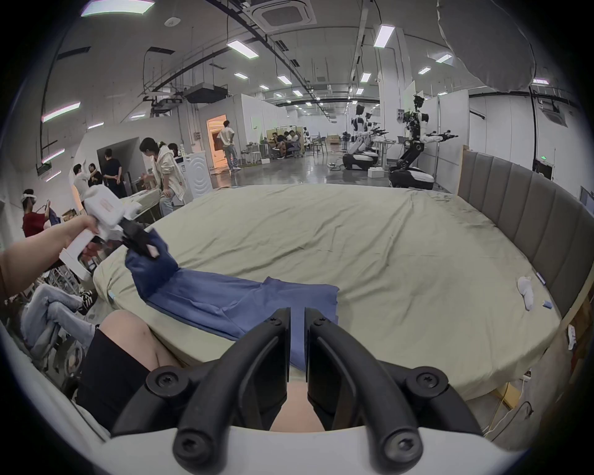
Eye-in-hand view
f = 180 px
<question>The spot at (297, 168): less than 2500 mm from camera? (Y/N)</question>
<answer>N</answer>
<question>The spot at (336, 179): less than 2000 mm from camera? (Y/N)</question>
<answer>N</answer>
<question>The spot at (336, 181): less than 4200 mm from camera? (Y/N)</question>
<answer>Y</answer>
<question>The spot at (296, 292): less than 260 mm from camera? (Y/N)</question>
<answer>N</answer>
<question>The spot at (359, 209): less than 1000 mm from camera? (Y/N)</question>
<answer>Y</answer>
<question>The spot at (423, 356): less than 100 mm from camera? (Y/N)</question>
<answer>N</answer>
